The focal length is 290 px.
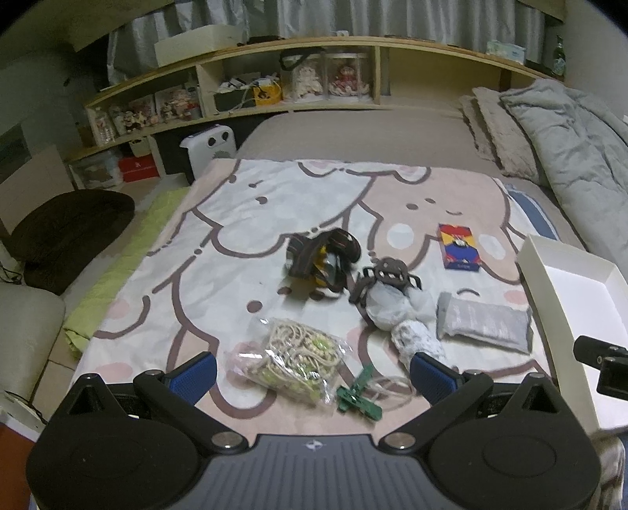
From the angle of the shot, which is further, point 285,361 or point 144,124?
point 144,124

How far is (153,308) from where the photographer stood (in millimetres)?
336

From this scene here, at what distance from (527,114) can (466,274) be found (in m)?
0.639

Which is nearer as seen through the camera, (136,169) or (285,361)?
(285,361)

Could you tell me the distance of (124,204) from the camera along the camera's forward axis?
3.061ft

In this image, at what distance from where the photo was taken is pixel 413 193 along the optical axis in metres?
0.527

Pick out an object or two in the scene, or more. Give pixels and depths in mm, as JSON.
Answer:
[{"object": "colourful card box", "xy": [457, 251], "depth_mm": 394}, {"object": "cartoon-print bed blanket", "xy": [243, 220], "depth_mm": 480}, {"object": "white knitted roll", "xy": [418, 339], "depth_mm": 275}, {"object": "grey packet", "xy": [483, 326], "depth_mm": 299}, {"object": "green clip", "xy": [359, 398], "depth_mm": 248}, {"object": "dark cushion", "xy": [67, 228], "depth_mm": 734}]

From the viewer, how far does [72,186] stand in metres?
1.250

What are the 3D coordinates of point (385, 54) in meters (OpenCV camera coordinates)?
(0.315, -1.028, 0.968)

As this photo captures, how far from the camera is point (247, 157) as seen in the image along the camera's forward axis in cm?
70.7

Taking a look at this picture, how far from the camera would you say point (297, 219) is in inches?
18.83

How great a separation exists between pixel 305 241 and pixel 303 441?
0.916ft

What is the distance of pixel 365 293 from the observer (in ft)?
1.114

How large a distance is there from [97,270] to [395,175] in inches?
34.89

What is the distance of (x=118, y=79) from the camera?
3.595 ft

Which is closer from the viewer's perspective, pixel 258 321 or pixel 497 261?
pixel 258 321

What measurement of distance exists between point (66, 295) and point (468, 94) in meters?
1.790

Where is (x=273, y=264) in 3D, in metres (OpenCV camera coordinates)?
(-0.056, -0.030, 0.403)
